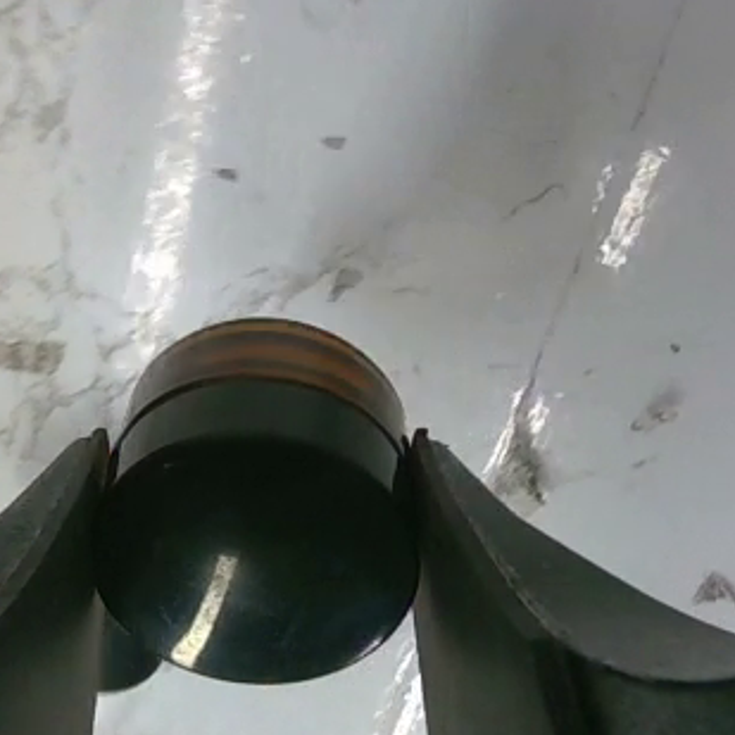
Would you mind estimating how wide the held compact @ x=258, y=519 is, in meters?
Around 0.041 m across.

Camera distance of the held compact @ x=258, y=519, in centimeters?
I'd say 12.3 cm.

